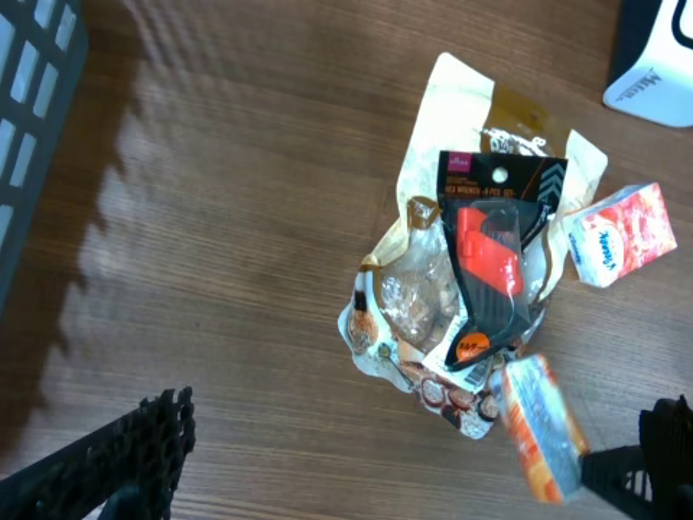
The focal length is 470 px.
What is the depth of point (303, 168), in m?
0.31
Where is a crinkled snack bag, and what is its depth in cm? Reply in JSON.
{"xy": [402, 322], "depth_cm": 28.9}
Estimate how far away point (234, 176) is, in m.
0.30
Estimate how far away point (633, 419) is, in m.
0.36
